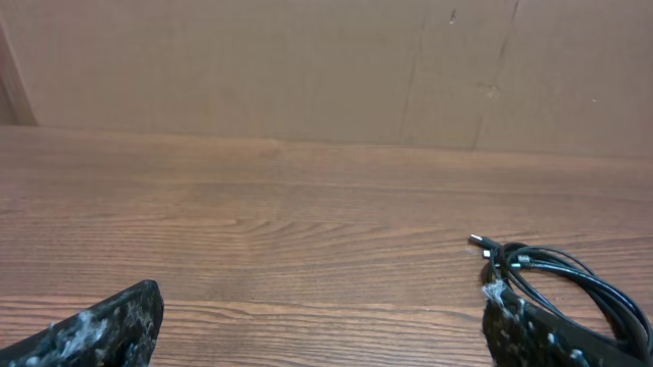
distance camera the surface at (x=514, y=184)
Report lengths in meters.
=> roughly 0.520 m
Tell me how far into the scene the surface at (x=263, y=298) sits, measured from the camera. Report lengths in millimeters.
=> roughly 300 mm
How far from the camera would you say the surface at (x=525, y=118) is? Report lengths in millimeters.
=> roughly 604 mm
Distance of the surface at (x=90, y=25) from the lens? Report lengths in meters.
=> roughly 0.505 m
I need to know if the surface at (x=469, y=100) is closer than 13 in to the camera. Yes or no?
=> no
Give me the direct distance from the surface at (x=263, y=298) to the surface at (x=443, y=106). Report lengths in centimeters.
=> roughly 45.9 cm
